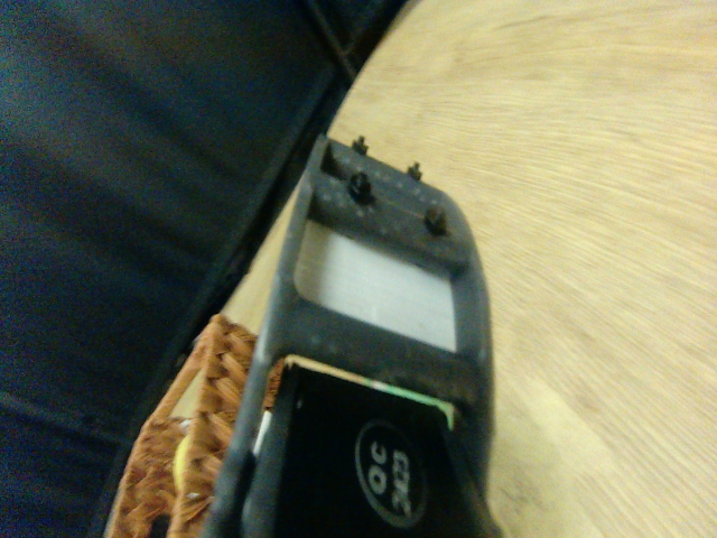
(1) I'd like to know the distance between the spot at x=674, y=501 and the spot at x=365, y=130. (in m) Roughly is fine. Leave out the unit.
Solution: 0.36
